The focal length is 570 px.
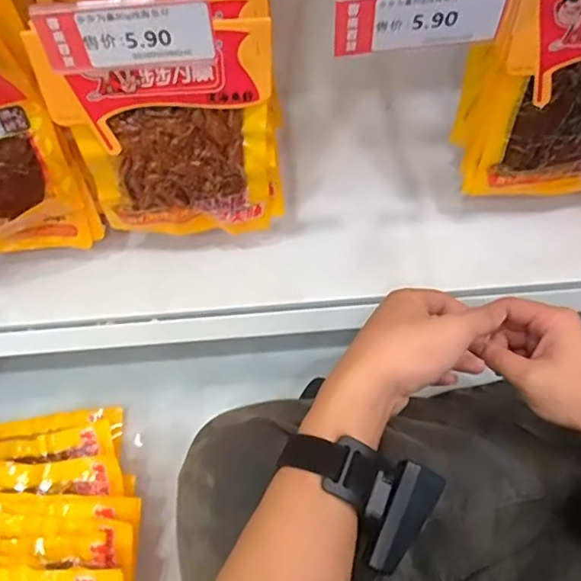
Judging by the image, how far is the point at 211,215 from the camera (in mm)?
572

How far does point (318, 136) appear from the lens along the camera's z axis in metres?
0.709

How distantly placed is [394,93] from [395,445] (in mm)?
507

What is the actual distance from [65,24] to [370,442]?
0.302 metres

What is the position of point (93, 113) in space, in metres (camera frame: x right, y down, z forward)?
(-0.162, -0.145, 0.465)

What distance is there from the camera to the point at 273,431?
407 mm

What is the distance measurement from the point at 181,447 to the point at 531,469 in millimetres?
367

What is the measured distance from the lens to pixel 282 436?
1.329 feet

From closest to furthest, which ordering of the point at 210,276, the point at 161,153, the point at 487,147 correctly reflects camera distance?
the point at 161,153 → the point at 487,147 → the point at 210,276

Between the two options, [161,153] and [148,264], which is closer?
[161,153]

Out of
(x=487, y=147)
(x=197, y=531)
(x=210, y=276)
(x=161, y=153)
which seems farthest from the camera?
(x=210, y=276)

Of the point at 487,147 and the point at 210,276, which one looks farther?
the point at 210,276

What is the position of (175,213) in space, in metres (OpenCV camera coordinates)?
(-0.114, -0.077, 0.565)

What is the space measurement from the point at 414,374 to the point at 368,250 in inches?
11.14

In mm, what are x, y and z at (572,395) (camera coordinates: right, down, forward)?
(211, 78, 433)

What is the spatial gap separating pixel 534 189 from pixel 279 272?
11.12 inches

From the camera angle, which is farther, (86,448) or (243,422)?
(86,448)

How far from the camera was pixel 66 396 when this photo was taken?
688 millimetres

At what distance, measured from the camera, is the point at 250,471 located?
0.383m

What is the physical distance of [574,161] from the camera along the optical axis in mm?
576

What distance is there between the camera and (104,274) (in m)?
0.631

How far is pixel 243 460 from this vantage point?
390 millimetres

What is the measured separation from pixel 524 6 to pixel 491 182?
0.187m
